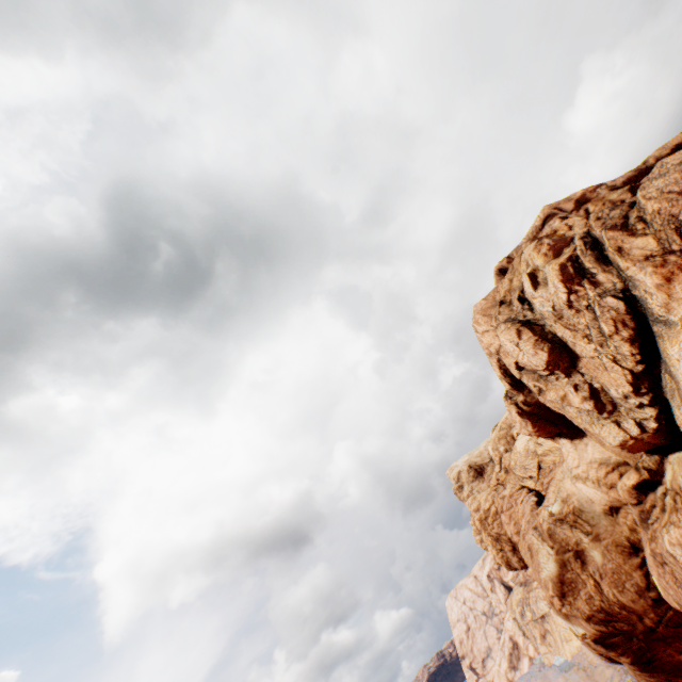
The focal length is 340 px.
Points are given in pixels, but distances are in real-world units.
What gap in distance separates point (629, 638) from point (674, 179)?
2828cm

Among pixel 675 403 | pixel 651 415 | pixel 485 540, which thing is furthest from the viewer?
pixel 485 540

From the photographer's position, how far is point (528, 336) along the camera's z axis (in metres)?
18.6

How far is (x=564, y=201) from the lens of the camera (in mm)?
25172

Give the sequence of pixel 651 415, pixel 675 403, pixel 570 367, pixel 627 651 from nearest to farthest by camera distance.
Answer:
pixel 675 403 → pixel 651 415 → pixel 570 367 → pixel 627 651

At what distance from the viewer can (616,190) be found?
77.0ft

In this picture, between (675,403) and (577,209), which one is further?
(577,209)

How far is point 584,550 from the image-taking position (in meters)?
23.0

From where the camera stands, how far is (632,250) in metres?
15.2

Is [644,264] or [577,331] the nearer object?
[644,264]

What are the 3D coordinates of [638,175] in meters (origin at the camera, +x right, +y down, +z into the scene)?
(20.66, -11.50, 23.66)

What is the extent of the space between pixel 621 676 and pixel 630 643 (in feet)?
218

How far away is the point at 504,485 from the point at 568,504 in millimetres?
48582

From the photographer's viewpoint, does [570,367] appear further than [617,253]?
Yes

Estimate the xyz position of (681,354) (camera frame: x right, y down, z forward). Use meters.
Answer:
(13.02, 0.51, 13.04)

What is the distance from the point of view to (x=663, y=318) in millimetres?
14008

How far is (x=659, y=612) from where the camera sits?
68.9 feet

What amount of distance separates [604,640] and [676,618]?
15.9 feet

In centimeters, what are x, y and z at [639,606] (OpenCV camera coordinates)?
(1875, 1668, 2139)

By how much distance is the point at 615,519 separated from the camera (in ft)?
71.4

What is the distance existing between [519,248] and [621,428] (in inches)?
610

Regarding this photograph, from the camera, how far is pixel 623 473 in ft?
67.8

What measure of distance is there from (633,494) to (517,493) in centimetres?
4873
